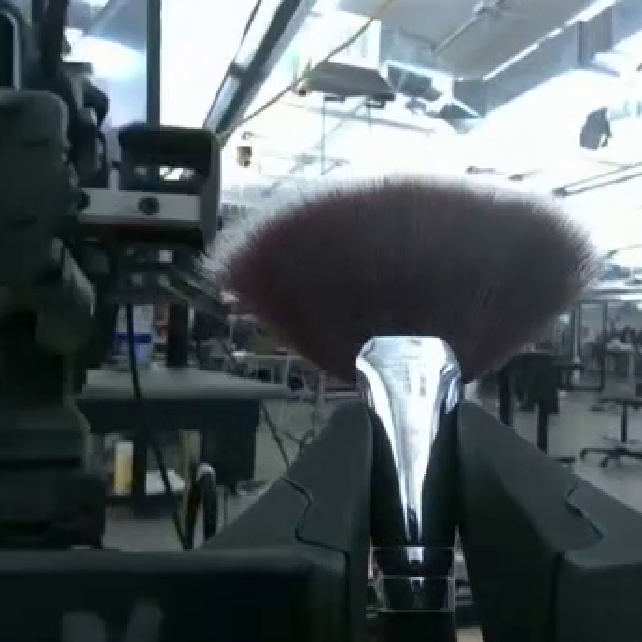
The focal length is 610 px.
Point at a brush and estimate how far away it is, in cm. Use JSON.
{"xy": [402, 273], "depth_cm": 11.7}
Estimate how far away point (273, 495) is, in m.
0.070
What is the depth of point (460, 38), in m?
3.750
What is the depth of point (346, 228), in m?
0.120
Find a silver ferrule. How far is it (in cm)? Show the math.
Location: (407, 364)
Opposite edges: (409, 336), (409, 609)
Apparent size = 609 - 336 = 273 px
Real size ≈ 4.3 cm
Distance = focal length · real size / apparent size = 610 · 4.3 / 273 = 9.6 cm
